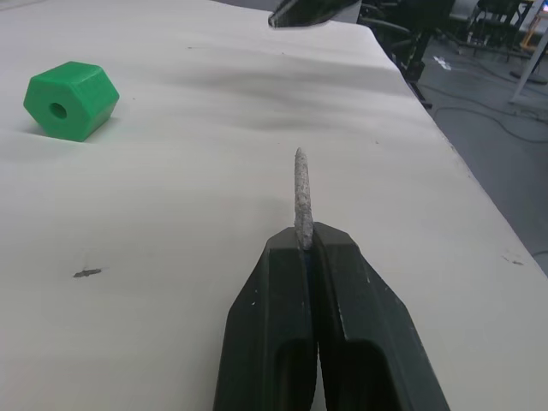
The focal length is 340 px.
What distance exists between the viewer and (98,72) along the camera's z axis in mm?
162

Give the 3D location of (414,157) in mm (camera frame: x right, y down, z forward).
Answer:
(83, -27, 197)

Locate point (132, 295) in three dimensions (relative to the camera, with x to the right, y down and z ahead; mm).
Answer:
(-42, 27, 99)

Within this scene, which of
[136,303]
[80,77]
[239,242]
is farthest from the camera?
[80,77]

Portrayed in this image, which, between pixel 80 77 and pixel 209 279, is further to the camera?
pixel 80 77

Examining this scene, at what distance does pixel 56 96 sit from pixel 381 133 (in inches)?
7.04

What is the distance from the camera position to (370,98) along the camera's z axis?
266mm

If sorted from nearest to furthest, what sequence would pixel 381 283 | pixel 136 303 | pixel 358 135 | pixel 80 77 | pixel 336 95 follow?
pixel 381 283 < pixel 136 303 < pixel 80 77 < pixel 358 135 < pixel 336 95

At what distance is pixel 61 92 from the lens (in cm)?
14.6

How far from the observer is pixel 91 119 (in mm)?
155

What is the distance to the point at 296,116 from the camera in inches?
8.60

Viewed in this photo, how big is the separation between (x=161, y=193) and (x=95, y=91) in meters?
0.065

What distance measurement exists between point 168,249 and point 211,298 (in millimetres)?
25

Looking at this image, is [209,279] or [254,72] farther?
[254,72]

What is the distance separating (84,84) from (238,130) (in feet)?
0.257

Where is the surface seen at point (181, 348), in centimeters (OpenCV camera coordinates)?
(-2.4, 3.8, 8.9)

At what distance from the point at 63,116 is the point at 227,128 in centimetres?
8.0

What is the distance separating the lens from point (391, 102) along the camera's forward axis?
26.5 cm

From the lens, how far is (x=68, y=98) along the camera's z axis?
148 mm

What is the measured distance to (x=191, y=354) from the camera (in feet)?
0.289

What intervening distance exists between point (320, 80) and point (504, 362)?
242mm

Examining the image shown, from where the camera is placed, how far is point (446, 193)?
0.561ft
